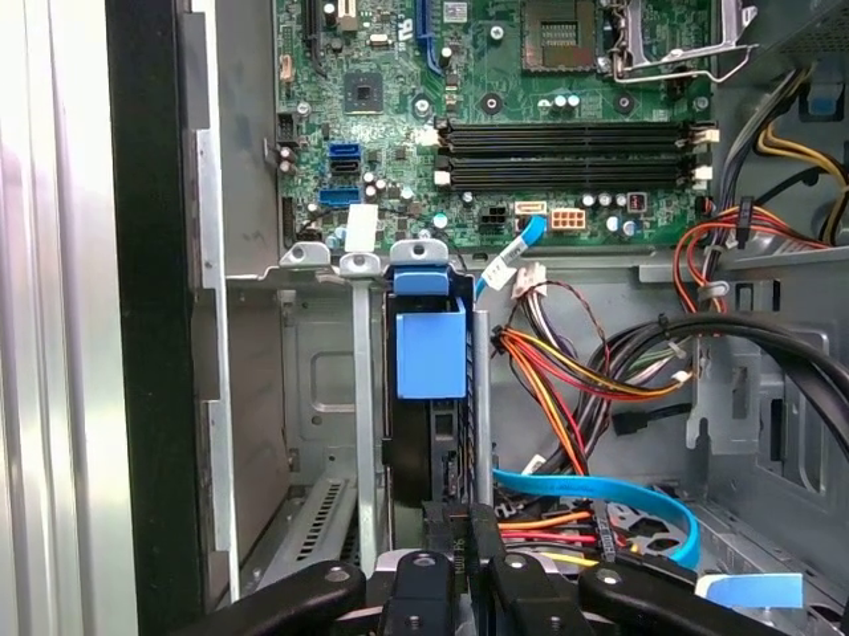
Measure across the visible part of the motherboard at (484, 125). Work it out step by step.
Real size: about 23.8 cm
Edge pixels: (277, 125), (706, 125)
Apparent size = 706 - 277 = 429 px
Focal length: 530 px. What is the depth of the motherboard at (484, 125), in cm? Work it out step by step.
Distance = focal length * real size / apparent size = 530 * 23.8 / 429 = 29.4 cm
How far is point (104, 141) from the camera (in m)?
0.311
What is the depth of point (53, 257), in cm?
31.5
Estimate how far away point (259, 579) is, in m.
0.200
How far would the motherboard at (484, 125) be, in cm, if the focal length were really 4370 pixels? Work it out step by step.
Distance = focal length * real size / apparent size = 4370 * 23.8 / 429 = 242.4 cm
